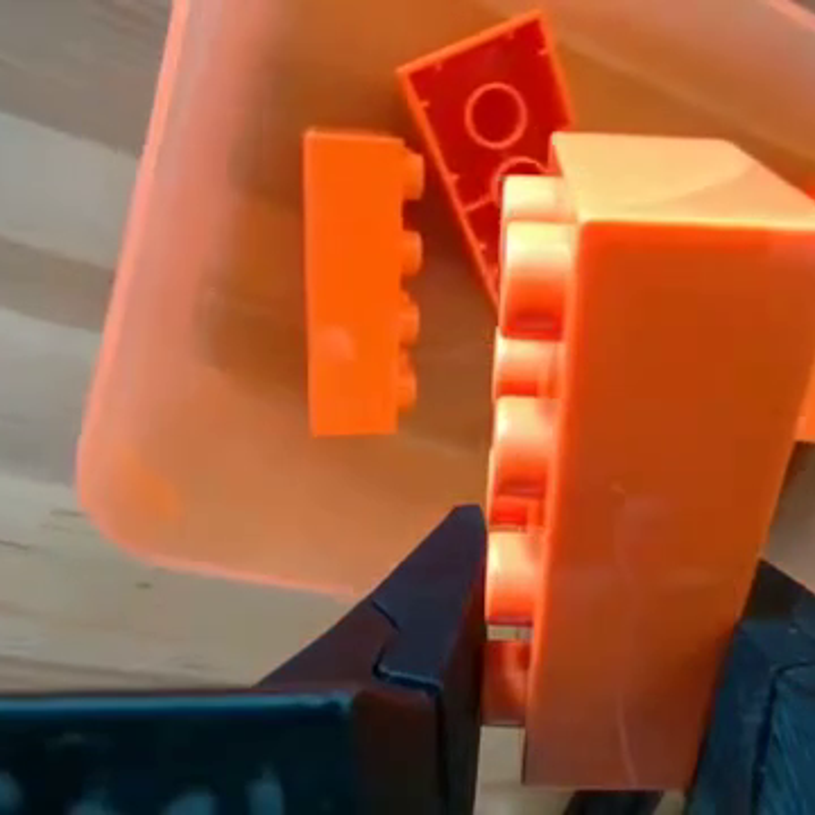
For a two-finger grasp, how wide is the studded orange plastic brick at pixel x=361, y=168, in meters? I'd say 0.019 m.
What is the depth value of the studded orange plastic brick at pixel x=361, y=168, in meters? The camera is 0.147 m from the studded orange plastic brick at pixel x=361, y=168.
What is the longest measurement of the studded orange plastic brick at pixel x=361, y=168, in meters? It's about 0.064 m long.
